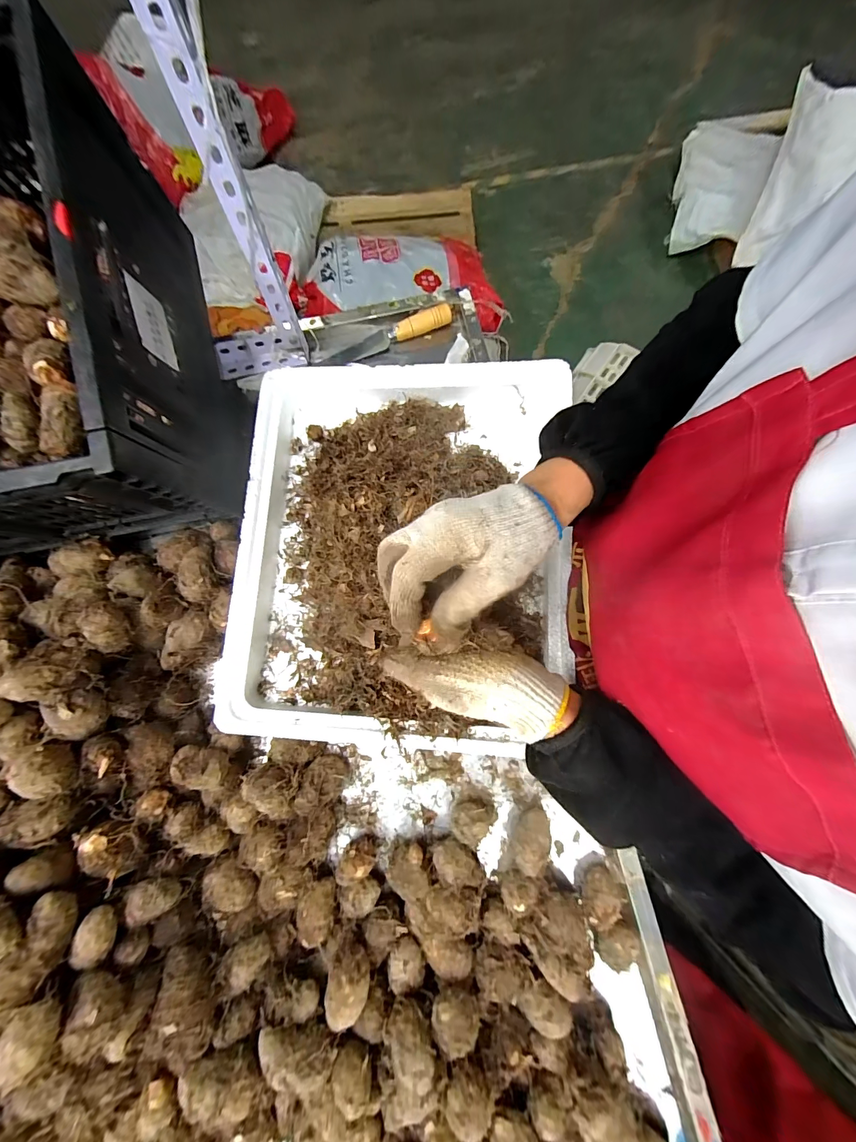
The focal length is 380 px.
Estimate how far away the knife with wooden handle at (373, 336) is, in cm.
53.7
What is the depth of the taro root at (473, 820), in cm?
41.2
